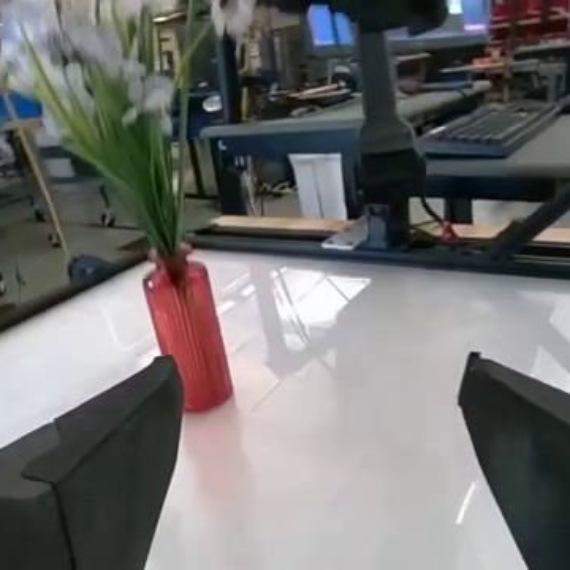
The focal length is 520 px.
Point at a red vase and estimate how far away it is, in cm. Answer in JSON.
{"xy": [176, 282], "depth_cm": 38.4}
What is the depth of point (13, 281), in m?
3.376
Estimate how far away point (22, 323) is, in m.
0.640
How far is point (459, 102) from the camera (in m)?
1.088
